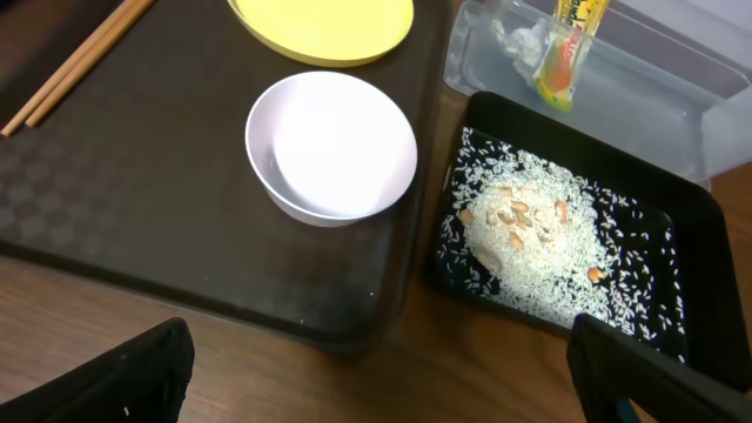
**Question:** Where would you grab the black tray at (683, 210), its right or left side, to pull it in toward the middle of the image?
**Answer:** left

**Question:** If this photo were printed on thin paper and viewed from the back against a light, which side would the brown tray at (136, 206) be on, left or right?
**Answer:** right

